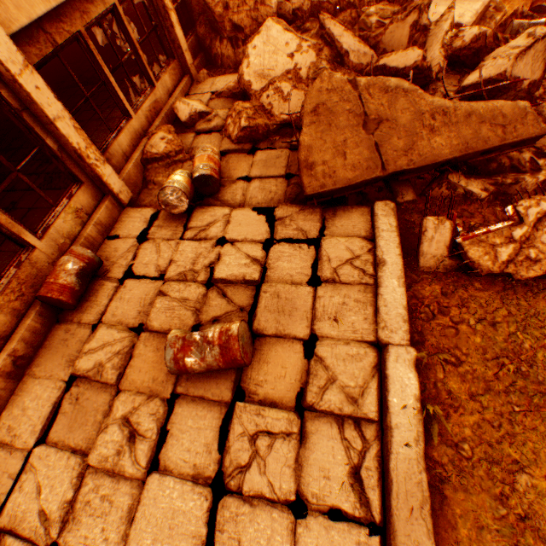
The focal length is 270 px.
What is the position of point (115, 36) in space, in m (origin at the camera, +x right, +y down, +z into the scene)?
(-6.73, -10.11, 11.66)

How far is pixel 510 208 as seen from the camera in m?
3.62

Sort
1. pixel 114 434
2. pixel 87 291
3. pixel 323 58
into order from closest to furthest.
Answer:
1. pixel 114 434
2. pixel 87 291
3. pixel 323 58

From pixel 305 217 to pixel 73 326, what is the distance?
416 centimetres

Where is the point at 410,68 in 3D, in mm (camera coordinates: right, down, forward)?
(2454, -3640, 4863)

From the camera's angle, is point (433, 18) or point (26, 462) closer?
point (26, 462)

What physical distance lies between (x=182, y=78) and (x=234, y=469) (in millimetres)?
9449

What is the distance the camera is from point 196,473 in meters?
3.03

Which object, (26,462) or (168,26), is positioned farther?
(168,26)

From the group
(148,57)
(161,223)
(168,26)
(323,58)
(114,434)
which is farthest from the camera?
(148,57)

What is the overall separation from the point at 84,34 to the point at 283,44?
4059 millimetres

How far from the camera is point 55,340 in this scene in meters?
4.27

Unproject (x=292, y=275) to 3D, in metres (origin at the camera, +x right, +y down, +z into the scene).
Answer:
(0.29, 0.03, 4.18)

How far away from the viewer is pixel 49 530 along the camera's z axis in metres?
2.99

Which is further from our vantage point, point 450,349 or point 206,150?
point 206,150

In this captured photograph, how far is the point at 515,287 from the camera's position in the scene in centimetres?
367

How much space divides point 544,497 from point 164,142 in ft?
26.6

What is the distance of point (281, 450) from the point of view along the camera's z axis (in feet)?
9.48

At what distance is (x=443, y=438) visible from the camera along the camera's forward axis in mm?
2934

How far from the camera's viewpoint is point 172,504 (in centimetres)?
288

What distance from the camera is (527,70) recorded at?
493 centimetres

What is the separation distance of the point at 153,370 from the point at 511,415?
4.25 m

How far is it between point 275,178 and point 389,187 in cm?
219
